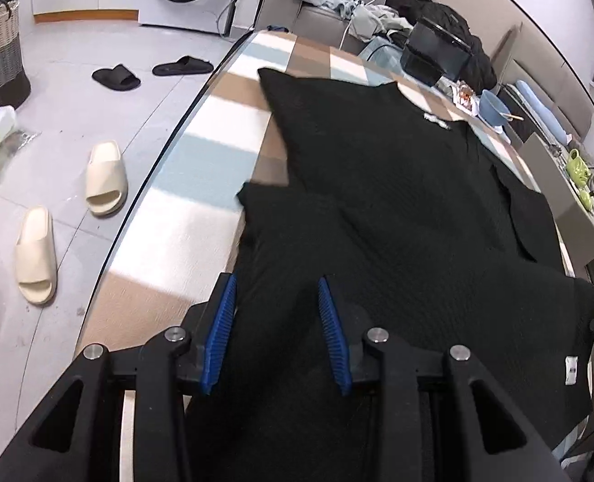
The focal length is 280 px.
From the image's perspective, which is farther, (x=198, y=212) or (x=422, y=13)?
(x=422, y=13)

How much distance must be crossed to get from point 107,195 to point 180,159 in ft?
2.14

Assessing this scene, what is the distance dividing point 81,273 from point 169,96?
0.83 m

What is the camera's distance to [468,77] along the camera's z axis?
123.8 cm

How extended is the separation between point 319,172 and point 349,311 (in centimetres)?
15.0

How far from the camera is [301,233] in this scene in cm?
17.5

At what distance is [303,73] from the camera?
0.34 m

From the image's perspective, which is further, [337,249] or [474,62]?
[474,62]

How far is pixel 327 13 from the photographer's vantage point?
109.7cm

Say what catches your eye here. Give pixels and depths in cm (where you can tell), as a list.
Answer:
- black knitted garment (400, 179)
- checked table (204, 170): 19.4 cm

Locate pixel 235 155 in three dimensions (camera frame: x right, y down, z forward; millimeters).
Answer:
(-49, -68, 212)

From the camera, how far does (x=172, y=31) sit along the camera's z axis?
1.33 metres

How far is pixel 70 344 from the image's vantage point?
469 mm

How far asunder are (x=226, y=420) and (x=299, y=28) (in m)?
1.59

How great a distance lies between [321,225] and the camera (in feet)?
0.61

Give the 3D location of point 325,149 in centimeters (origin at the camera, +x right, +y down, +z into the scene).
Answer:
(2.6, -8.1, 24.0)

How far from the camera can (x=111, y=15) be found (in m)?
1.21
